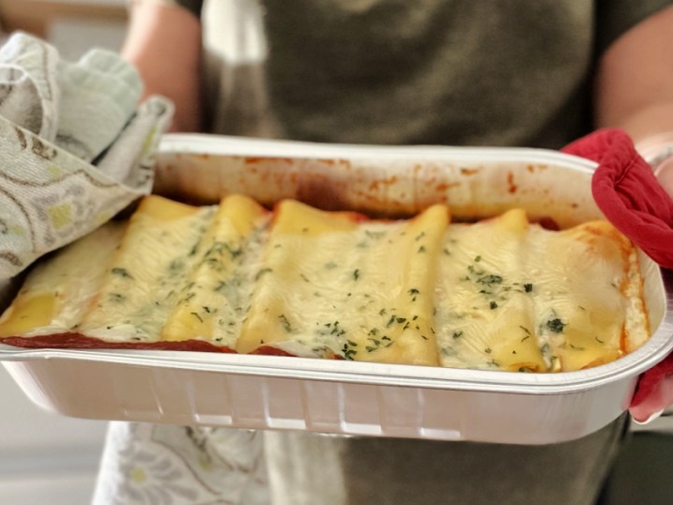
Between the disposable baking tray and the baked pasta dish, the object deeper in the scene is the baked pasta dish.
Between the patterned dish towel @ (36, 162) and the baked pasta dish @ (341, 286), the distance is 7 inches.
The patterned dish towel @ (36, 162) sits 20 inches from the camera.
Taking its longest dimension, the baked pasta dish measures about 13 inches.
